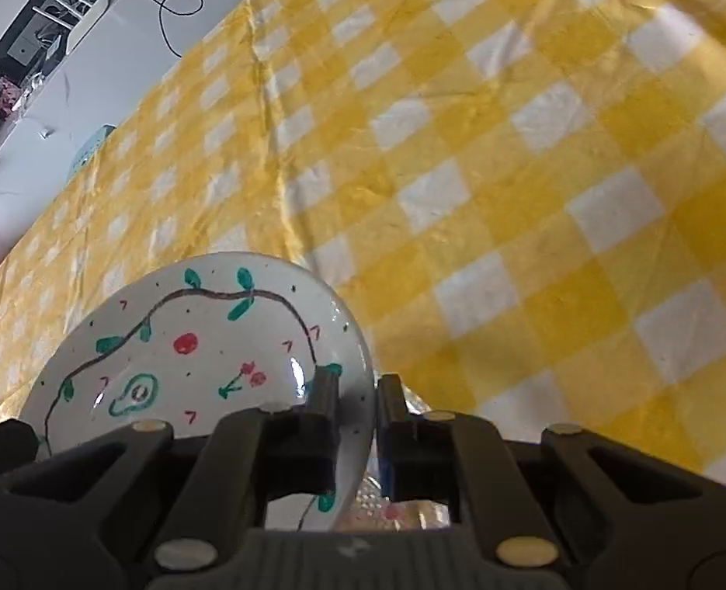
The real-world distance between the spot at <108, 282> and the plate at pixel <205, 347> is approximately twenty-seven centimetres.
The real-world distance between the spot at <457, 196> and the spot at <506, 106> is approximately five centimetres.
The real-world distance between the spot at <487, 486> and the spot at <543, 196> is approximately seventeen centimetres.
The real-world distance between the spot at <63, 480> and the spot at <128, 36> is approximately one hundred fifty-nine centimetres.
